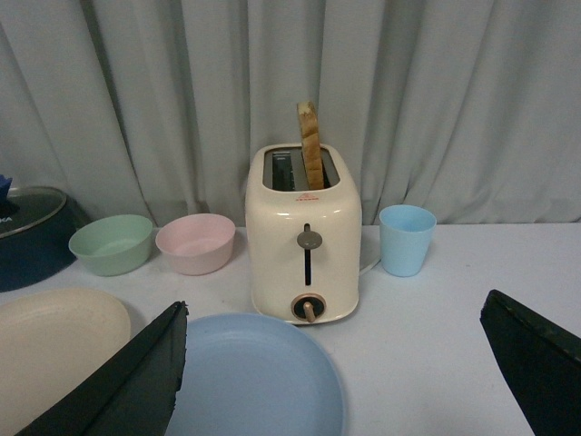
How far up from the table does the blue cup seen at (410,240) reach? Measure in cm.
About 8.2 centimeters
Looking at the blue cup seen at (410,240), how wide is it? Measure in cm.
About 6.4 centimeters
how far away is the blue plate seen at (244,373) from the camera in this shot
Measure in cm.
About 37.6 centimeters
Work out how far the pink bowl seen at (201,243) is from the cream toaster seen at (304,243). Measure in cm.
About 28.9 centimeters
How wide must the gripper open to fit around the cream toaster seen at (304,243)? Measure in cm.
About 12.1 centimeters
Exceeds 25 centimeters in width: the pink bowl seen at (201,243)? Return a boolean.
False
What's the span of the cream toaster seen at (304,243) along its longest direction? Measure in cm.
About 19.2 centimeters
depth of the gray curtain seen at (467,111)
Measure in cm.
About 49.9 centimeters
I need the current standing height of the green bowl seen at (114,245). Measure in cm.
About 4.4 centimeters
